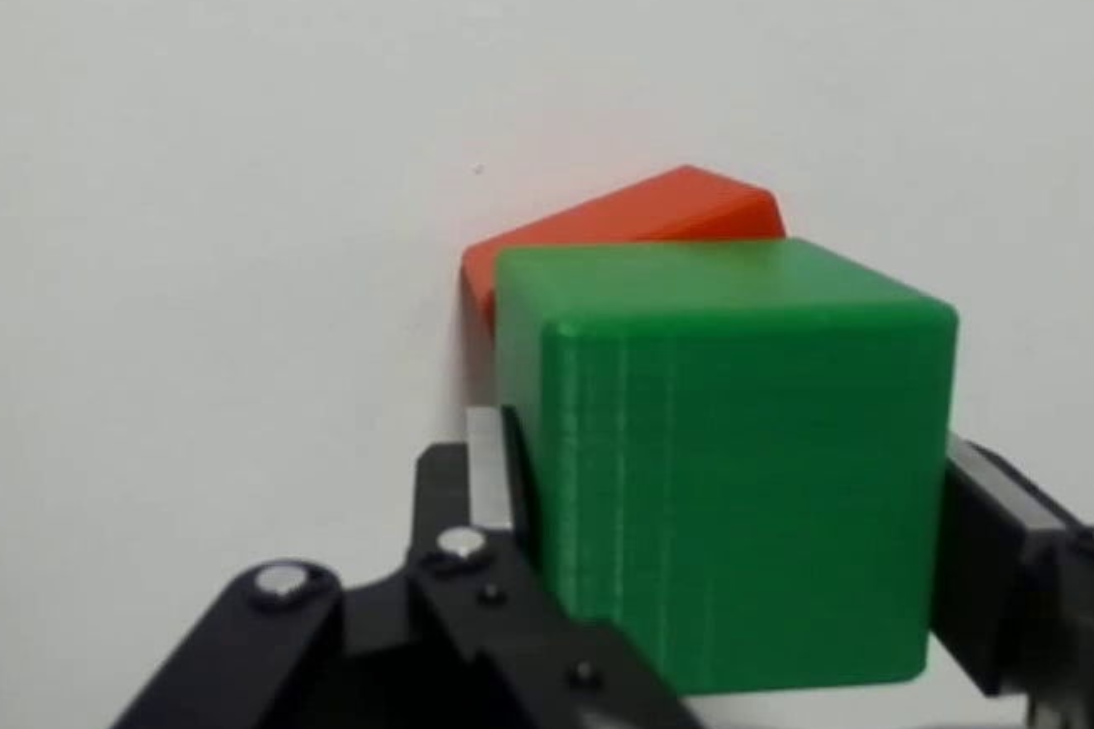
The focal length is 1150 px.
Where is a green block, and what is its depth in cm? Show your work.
Pixel: (724, 372)
Opposite edges: (532, 471), (943, 462)
Size in pixels = √((943 − 532)² + (471 − 462)²) = 411 px
Actual size ≈ 5.1 cm
Depth = focal length × actual size ÷ size in pixels = 1150 × 5.1 ÷ 411 = 14.3 cm
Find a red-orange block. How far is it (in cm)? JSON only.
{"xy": [686, 205], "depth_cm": 19.9}
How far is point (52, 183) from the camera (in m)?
0.220
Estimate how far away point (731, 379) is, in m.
0.140
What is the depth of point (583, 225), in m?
0.213
